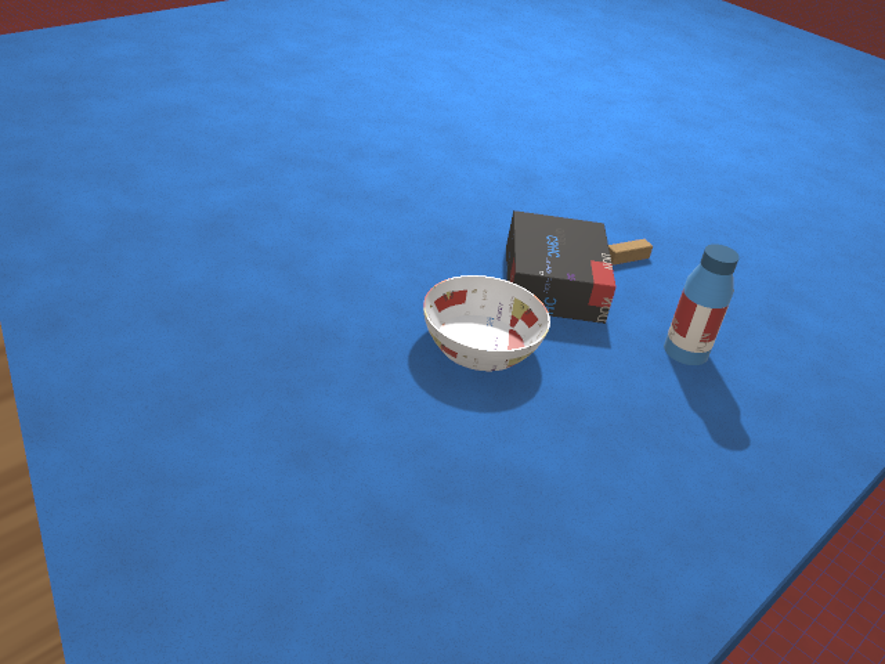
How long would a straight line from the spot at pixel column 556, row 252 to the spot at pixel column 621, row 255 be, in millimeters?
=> 109
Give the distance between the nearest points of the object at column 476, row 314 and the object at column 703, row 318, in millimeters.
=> 120
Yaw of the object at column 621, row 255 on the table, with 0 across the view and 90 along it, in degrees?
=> 28
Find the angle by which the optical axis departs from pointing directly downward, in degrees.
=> 54
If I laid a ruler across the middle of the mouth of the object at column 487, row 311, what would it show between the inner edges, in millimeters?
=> 110
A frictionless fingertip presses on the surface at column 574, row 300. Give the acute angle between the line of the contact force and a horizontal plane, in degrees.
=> 0
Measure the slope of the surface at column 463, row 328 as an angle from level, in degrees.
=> 0
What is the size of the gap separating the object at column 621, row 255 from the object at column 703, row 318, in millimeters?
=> 125
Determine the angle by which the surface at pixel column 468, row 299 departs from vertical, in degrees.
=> 29
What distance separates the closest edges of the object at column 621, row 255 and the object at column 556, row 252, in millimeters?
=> 10
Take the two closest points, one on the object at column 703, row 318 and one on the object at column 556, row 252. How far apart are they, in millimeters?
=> 58
